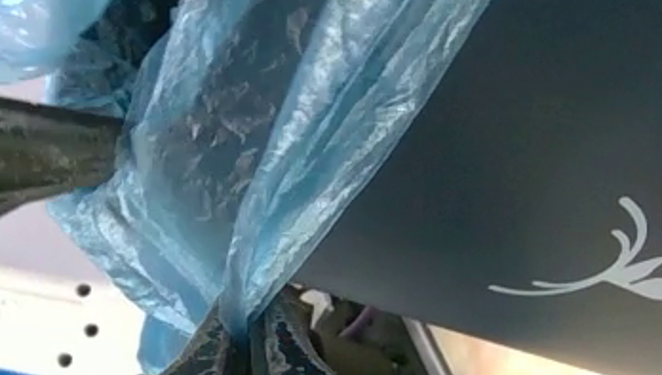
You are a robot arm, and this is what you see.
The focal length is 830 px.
**Question:** Estimate the distance between the camera and the surface at (38, 107). I need it in centimetres. Answer in JSON.
**Answer:** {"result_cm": 13.3}

**Question:** is the surface at (145, 174) nearer to camera compared to the surface at (432, 257)
Answer in JSON.
**Answer:** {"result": true}

**Question:** what is distance of the surface at (38, 160) to the camera
I need it in centimetres. Answer in JSON.
**Answer:** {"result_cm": 13.6}

**Question:** What depth does the camera see the surface at (438, 229) at, in centimetres? Answer in JSON.
**Answer:** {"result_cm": 15.8}

